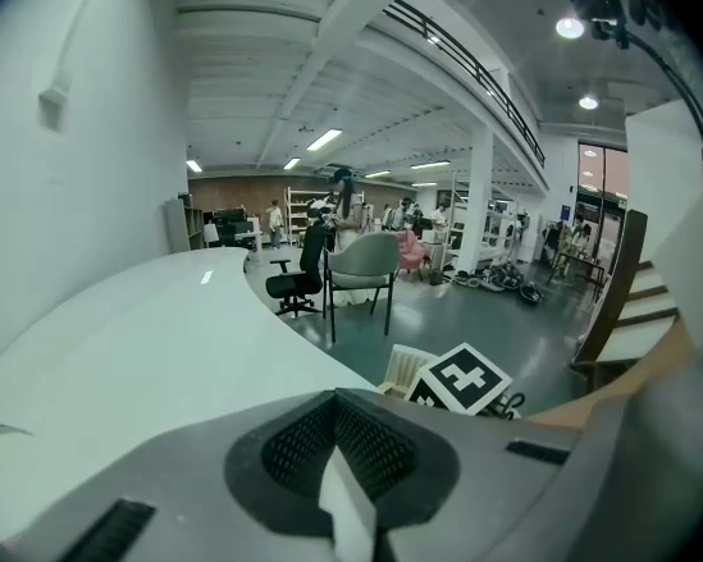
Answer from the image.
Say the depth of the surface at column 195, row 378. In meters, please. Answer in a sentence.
The surface at column 195, row 378 lies at roughly 0.13 m from the camera.
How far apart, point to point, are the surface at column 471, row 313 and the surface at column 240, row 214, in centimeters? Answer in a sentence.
The actual distance between the surface at column 471, row 313 and the surface at column 240, row 214 is close to 424 cm.
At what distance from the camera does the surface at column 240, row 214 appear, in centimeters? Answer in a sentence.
Relative to the camera, the surface at column 240, row 214 sits at a depth of 348 cm.
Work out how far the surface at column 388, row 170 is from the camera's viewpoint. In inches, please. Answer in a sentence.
The surface at column 388, row 170 is at a depth of 197 in.
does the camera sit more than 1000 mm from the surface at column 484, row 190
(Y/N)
Y
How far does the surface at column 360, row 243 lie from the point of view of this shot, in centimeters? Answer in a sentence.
The distance between the lens and the surface at column 360, row 243 is 110 cm.
